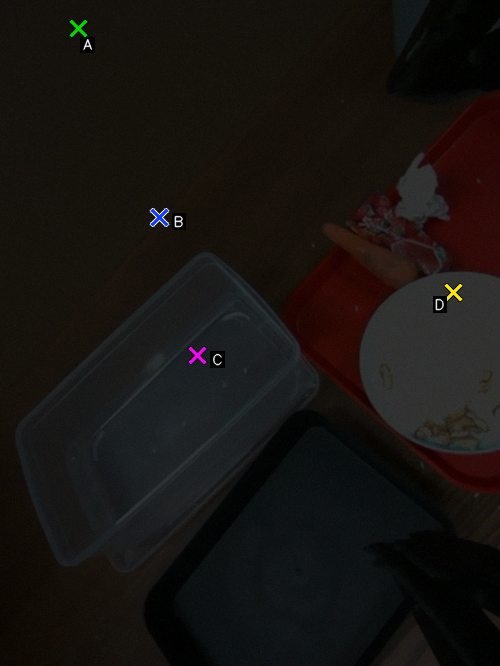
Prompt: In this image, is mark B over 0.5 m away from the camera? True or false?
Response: true

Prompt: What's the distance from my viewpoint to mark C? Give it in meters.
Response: Somewhere near 0.584 m.

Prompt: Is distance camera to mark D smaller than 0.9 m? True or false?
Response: true

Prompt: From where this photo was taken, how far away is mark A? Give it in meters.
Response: Its depth is about 0.507 m.

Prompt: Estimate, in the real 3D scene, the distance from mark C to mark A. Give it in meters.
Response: I'd say 0.413 m.

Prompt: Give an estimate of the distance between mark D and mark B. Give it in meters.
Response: It's about 0.461 m.

